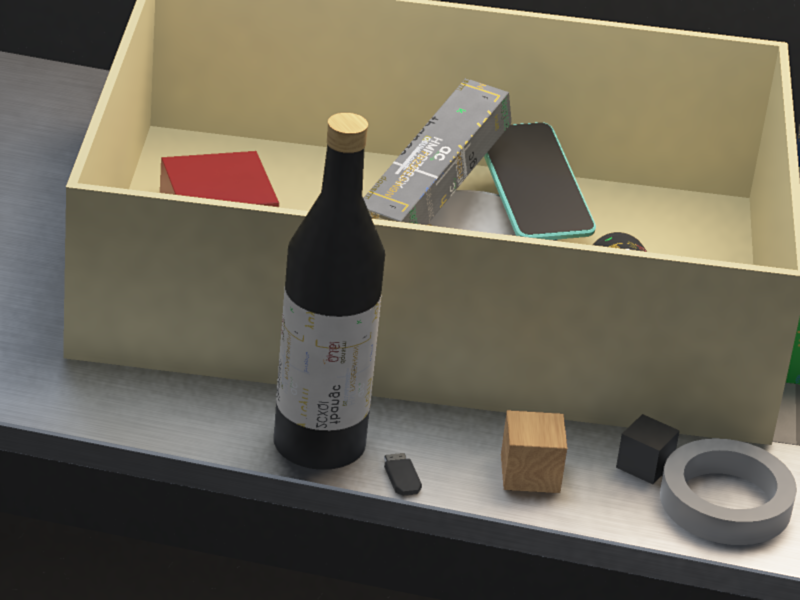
Camera-to-box located at <441, 155> range, in feet?
approx. 7.4 feet

From the viewpoint of this shot, is the cube located at <533, 451> under 10 feet away? Answer yes or no.
yes

Identify the one closer to the camera: point <193, 438> or point <190, 96>.
point <193, 438>

Work out how far point <698, 443> is from the camera's viewpoint. Report lengths in feet.
approx. 6.8 feet

I'd like to know how much farther point <642, 171> is than point <701, 353> from where the camera is. Report lengths in feet.
approx. 1.2 feet

